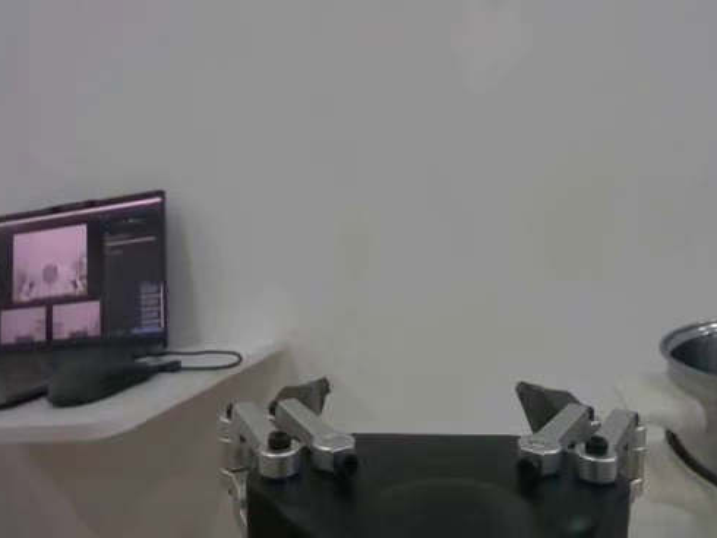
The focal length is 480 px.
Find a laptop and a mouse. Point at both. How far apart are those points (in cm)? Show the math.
Laptop: at (76, 294), depth ~ 80.0 cm
Mouse: at (84, 383), depth ~ 49.6 cm
Gap in the image plane ~ 23.0 cm
Depth gap = 80.0 - 49.6 = 30.4 cm
Distance = sqrt(gap in the image plane**2 + depth gap**2) = sqrt(23.0**2 + 30.4**2) = 38.1 cm
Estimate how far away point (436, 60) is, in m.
0.704
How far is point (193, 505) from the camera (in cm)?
81.3
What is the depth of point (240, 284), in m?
0.786
